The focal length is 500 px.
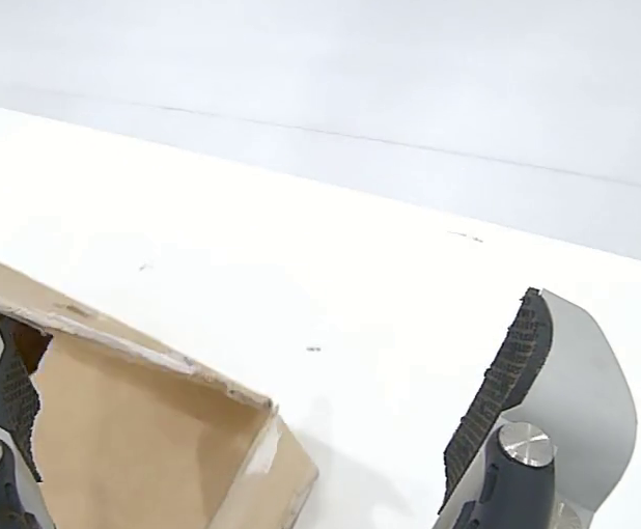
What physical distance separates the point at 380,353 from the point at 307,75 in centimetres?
127.8

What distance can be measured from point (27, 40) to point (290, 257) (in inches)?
80.31

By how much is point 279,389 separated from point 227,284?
0.103 m

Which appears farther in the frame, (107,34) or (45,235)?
(107,34)

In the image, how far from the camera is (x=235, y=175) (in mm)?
468

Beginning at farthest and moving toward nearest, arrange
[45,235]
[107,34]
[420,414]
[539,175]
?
[107,34] > [539,175] > [45,235] > [420,414]

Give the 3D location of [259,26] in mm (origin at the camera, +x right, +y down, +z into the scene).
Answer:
(-215, -791, 1634)

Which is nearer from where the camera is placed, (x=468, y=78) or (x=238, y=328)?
(x=238, y=328)

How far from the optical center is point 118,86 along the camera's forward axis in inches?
63.00

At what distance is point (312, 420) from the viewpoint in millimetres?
346

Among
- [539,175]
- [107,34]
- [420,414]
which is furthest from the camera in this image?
[107,34]

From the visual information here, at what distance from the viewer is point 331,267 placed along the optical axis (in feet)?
1.330

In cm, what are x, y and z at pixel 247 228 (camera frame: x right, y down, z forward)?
(-7.0, -3.2, 43.7)

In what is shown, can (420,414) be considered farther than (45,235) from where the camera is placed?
No

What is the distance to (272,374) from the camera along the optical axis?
368mm

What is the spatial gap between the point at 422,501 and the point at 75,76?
1849 mm

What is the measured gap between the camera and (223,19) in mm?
1686

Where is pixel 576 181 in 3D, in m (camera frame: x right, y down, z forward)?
(0.568, -0.189, 1.156)

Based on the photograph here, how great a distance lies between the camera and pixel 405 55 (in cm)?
145.1

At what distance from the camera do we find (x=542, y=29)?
1410mm

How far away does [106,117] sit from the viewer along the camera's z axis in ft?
5.034

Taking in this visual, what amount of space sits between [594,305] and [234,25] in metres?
1.624

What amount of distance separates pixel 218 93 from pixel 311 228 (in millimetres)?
1220
